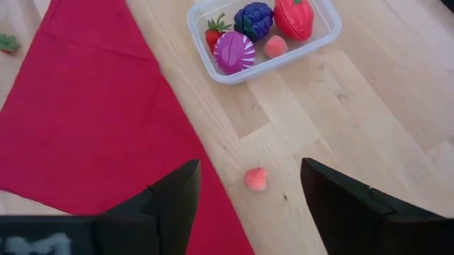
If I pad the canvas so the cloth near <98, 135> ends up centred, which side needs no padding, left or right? Right
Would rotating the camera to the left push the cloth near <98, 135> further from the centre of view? No
